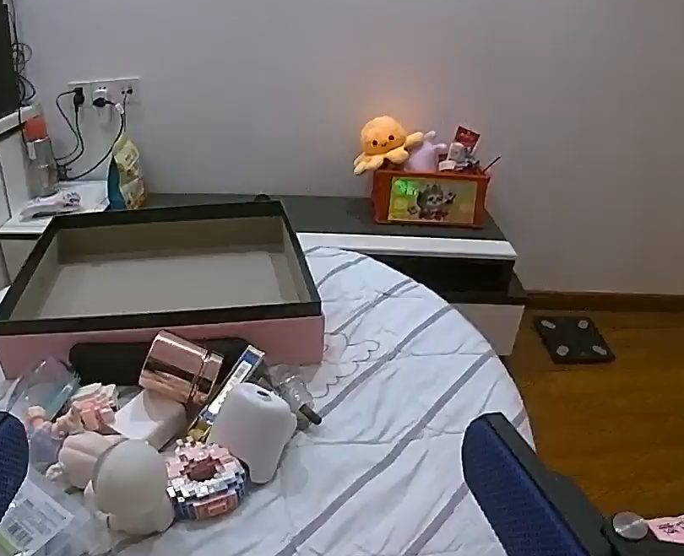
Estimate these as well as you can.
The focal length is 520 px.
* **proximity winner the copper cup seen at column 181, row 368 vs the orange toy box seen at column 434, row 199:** copper cup
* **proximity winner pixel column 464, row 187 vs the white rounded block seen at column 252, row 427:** white rounded block seen at column 252, row 427
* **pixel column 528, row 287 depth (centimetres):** 184
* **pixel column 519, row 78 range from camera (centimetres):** 150
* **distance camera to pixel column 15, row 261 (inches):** 51
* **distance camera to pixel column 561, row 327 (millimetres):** 1751
